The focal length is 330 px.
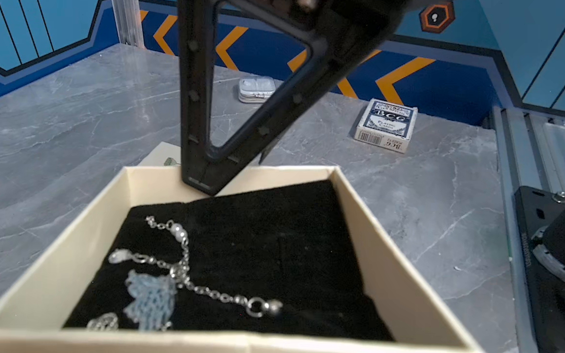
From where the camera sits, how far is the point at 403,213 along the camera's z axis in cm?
38.1

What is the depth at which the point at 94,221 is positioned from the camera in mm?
96

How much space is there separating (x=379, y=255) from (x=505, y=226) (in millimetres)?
352

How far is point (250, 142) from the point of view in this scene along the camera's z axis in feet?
0.386

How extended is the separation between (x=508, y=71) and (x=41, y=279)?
656 mm

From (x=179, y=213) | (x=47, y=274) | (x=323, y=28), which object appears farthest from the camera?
(x=179, y=213)

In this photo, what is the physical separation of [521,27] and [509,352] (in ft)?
1.451

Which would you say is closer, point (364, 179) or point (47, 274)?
point (47, 274)

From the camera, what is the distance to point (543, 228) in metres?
0.362

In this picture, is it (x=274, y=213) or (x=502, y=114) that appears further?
(x=502, y=114)

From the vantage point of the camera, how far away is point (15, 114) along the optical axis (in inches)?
17.03

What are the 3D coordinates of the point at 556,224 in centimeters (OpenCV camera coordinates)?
(23.3, 4.2, 33.8)

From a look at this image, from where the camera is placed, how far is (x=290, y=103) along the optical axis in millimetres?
109

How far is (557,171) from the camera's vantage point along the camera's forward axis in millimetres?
478

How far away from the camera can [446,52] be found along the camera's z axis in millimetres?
587

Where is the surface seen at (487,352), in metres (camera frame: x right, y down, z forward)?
(0.151, 0.126, 0.275)

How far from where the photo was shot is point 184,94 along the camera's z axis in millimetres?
108

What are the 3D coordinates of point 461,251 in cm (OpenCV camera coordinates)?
(16.6, 6.9, 35.1)

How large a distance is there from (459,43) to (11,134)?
0.669 metres

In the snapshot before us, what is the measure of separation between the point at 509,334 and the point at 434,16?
44.2cm

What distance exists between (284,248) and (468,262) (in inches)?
11.33

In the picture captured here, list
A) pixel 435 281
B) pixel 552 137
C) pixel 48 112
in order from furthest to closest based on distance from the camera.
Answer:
pixel 552 137 → pixel 48 112 → pixel 435 281

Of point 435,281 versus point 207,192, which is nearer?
point 207,192
